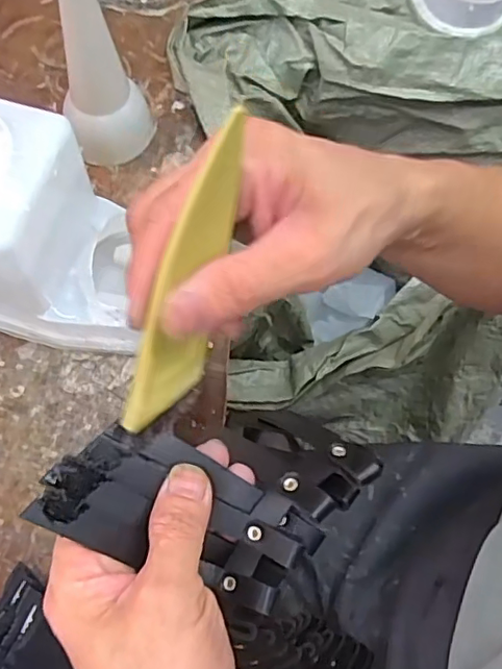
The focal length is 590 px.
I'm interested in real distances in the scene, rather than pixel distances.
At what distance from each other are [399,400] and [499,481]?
348mm

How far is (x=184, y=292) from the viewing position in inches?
8.44

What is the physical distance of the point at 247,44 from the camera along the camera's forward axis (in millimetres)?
545

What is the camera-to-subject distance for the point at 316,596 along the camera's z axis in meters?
0.503

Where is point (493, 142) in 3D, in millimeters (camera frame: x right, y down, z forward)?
(226, -177, 594)

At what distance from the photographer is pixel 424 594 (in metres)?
0.396

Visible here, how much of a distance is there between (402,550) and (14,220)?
0.390m

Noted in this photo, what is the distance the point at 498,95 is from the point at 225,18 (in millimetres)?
246

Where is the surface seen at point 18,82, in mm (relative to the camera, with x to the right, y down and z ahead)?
(-203, -214, 517)

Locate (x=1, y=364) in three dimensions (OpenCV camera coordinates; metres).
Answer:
(-0.178, 0.023, 0.408)

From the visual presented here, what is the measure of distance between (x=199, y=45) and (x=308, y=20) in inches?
3.82

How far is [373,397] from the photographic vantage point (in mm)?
847

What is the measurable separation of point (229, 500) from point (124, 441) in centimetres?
5.2

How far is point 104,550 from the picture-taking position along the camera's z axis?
0.228 m

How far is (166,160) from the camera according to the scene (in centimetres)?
48.7

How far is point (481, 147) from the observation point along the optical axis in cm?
59.8

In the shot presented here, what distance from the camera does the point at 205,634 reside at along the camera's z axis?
200 mm

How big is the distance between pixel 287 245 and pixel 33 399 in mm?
255
